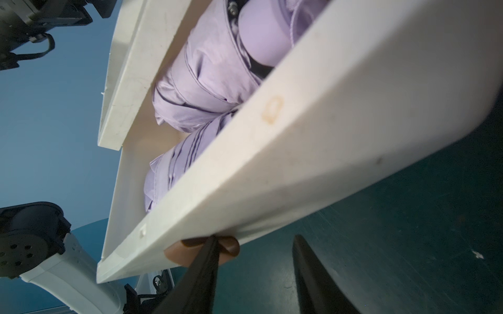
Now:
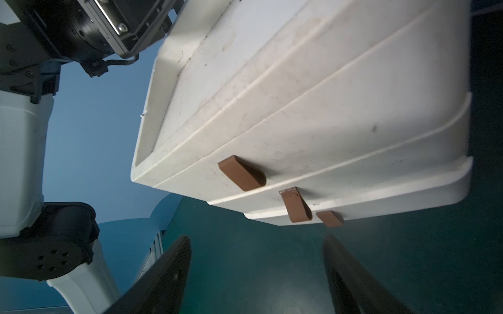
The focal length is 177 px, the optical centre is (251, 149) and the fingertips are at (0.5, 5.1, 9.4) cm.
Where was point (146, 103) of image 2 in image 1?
[106, 81]
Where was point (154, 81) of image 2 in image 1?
[111, 62]
